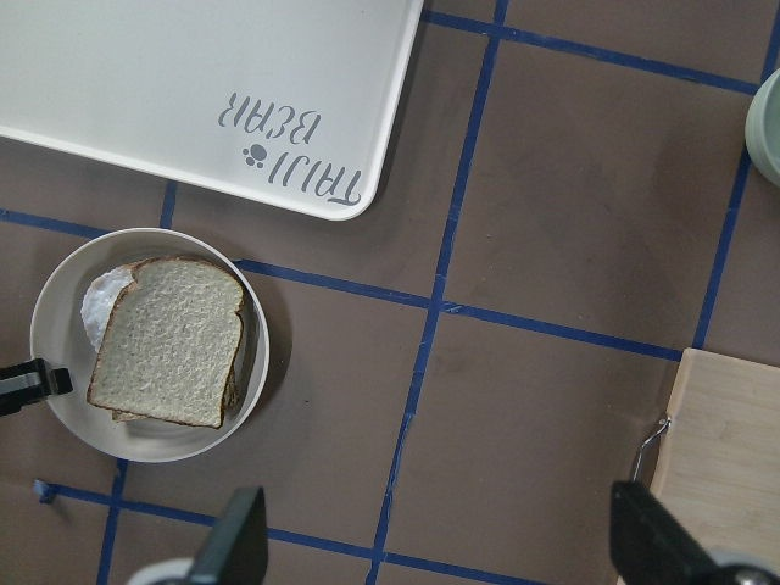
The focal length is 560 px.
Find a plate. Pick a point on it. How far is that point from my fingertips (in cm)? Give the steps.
Where the fingertips would meet: pixel (435, 500), depth ≈ 16.0 cm
Plate: pixel (57, 338), depth ≈ 48.1 cm
Ahead = object depth - fingertip depth = 48.1 - 16.0 = 32.1 cm
Right of the fingertips ≈ -30.1 cm
Down from the fingertips ≈ -1.8 cm
Distance = √(ahead² + right² + down²) = √(32.1² + (-30.1)² + (-1.8)²) = 44.0 cm
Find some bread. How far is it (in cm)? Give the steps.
Pixel: (174, 329)
Edge pixels: (159, 418), (176, 258)
Size in the image = √((176 - 159)² + (418 - 258)²) = 161 px
True size ≈ 13.4 cm
Depth = focal length · true size / size in the image = 560 · 13.4 / 161 = 46.6 cm
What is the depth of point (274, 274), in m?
0.496
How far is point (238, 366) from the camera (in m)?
0.491
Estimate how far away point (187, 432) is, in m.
0.507
